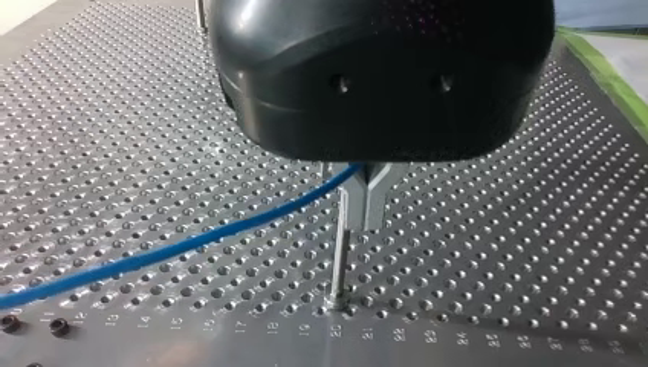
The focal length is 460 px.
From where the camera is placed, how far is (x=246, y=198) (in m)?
0.39

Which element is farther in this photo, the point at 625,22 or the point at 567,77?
the point at 625,22

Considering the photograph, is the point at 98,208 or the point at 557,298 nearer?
the point at 557,298

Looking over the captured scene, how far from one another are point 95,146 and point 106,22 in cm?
34.3

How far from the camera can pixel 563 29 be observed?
0.80 meters

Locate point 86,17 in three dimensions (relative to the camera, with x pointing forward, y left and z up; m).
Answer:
(0.694, 0.362, 0.269)

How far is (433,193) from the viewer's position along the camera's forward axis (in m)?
0.41

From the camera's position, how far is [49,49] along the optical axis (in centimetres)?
59.7

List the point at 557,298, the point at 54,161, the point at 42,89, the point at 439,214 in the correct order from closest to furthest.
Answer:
the point at 557,298 → the point at 439,214 → the point at 54,161 → the point at 42,89

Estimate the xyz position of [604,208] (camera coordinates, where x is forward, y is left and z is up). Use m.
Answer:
(0.409, -0.242, -0.009)

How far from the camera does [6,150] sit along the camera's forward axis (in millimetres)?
421

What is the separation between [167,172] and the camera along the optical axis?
0.41 metres

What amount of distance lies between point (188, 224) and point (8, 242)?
0.12 metres

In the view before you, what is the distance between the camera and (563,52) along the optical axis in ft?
2.32

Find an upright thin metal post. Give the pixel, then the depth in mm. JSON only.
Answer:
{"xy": [340, 268], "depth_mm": 290}

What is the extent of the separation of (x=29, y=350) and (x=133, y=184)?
0.531 feet

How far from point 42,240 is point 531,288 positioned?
0.35m

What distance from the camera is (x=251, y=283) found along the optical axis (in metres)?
0.32
